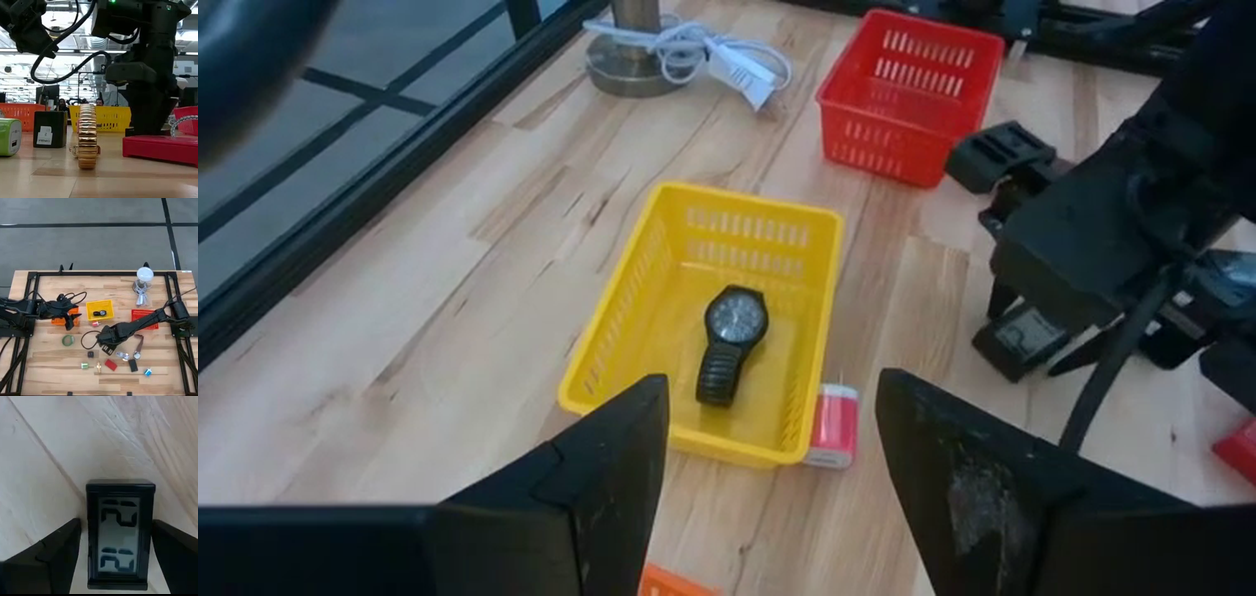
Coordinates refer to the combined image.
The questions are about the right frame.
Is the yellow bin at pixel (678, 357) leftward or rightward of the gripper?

Looks like left.

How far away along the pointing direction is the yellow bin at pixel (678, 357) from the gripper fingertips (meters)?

Around 0.188 m to go.

